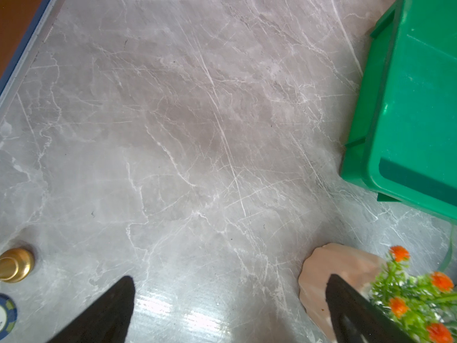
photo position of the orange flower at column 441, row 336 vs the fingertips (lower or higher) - Lower.
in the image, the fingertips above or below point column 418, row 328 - Above.
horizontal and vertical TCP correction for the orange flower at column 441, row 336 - 9.5 cm right / 1.5 cm down.
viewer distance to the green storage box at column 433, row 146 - 26.8 cm.
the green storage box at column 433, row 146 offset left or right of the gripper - 27.2 cm right.
